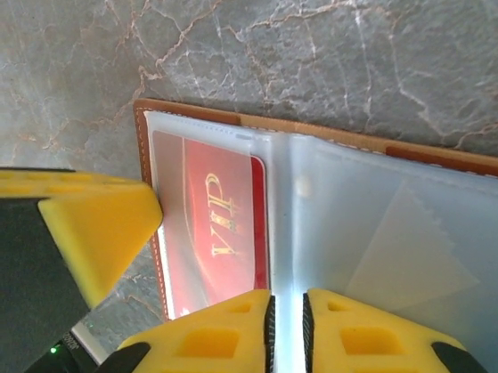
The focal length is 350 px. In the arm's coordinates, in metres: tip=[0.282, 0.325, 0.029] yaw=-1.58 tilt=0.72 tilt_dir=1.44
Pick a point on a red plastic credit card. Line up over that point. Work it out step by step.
Red plastic credit card: pixel (218, 230)
Where the gripper would land: (303, 292)
Gap right in the image ≈ -0.032 m
Gap up in the image ≈ 0.009 m
Image right, in the arm's axes = (cos(yaw), sin(yaw)) = (cos(-1.58), sin(-1.58)) = (-0.009, -1.000)
Image up, in the arm's axes = (-sin(yaw), cos(yaw)) = (1.000, -0.009)
Move = gap right * image right + gap up * image up = -0.032 * (-0.009, -1.000) + 0.009 * (1.000, -0.009) = (0.009, 0.032) m
New position = tip + move = (0.282, 0.325) + (0.009, 0.032) = (0.291, 0.357) m
Length of the move = sqrt(0.009^2 + 0.032^2) = 0.033 m
Lined up already (within 0.02 m)? 0.033 >= 0.02, so no
